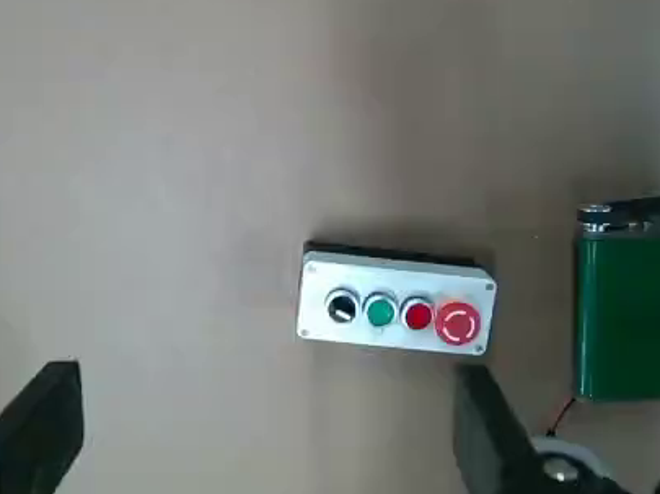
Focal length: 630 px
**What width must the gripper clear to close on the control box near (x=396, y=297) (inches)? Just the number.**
3.1

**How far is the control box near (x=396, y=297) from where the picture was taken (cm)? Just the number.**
55.2

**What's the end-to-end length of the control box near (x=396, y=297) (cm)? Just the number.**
16.9

